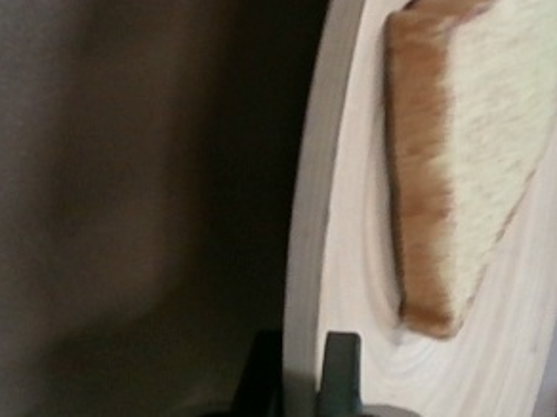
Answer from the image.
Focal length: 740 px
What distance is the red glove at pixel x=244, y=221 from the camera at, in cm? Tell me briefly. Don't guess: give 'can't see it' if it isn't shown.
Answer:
can't see it
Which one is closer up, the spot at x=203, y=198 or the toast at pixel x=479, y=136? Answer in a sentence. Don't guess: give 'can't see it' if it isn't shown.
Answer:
In the depth comparison of the spot at x=203, y=198 and the toast at pixel x=479, y=136, the closer one is the spot at x=203, y=198.
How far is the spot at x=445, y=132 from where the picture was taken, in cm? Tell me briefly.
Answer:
The camera depth at the spot at x=445, y=132 is 20.2 cm.
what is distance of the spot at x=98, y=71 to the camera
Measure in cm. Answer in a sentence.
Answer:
From the viewpoint of this photo, the spot at x=98, y=71 is 14.5 cm away.
